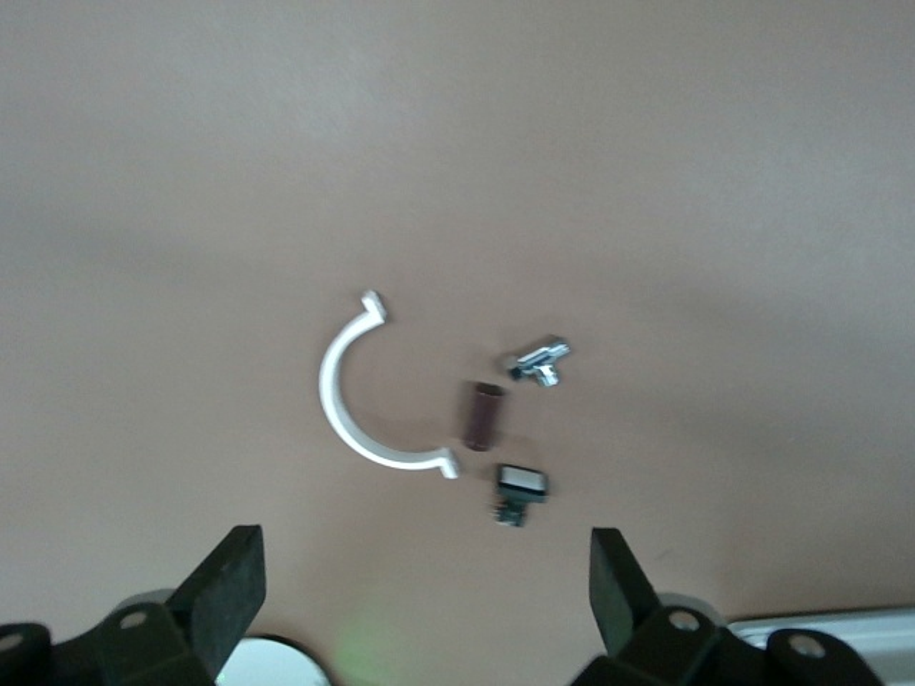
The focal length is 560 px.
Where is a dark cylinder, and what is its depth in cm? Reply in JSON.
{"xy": [488, 393], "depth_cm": 52.6}
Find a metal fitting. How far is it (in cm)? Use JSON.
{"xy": [535, 363], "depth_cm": 51.6}
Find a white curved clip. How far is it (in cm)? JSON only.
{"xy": [439, 458], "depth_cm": 55.1}
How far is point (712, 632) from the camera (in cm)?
10.2
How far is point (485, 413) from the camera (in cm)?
52.8
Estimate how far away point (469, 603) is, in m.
0.624
